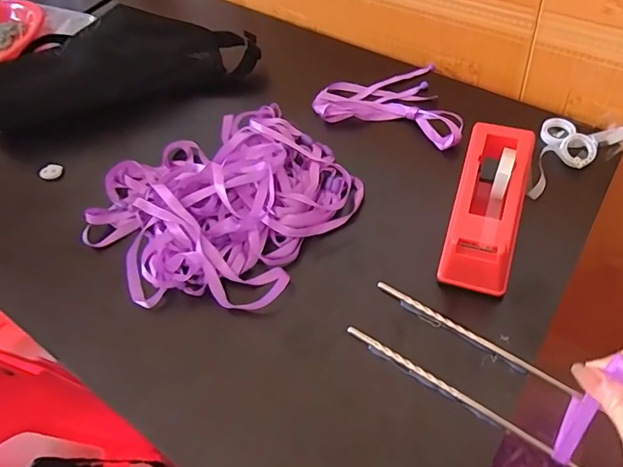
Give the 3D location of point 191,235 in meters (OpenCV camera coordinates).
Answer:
(-0.113, 0.000, 0.492)

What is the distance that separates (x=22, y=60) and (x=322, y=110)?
15.51 inches

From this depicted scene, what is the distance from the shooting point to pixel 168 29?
685mm

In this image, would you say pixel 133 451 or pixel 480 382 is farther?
pixel 133 451

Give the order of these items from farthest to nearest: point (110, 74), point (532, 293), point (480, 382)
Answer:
point (110, 74) → point (532, 293) → point (480, 382)

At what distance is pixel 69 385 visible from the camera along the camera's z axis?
980mm

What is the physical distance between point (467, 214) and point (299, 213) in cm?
16.8

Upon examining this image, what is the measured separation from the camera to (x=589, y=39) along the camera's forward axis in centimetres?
45.5

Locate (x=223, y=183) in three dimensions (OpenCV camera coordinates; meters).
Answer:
(-0.081, -0.050, 0.475)

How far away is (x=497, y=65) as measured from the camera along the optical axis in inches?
21.80

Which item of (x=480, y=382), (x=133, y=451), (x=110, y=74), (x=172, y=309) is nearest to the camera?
(x=480, y=382)

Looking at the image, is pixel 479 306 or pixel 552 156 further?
pixel 552 156

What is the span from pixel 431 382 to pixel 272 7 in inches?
24.40

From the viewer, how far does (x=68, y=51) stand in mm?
637

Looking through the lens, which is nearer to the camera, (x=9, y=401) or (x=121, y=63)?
(x=121, y=63)

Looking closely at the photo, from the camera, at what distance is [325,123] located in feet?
1.921

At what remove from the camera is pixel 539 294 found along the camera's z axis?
1.377ft

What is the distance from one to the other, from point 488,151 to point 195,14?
60.0 cm

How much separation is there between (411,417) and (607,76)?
16.29 inches

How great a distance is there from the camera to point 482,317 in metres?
0.412

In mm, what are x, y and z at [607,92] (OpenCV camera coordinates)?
(337, -159, 488)

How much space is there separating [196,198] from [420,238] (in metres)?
0.231

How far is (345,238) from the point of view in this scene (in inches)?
19.06
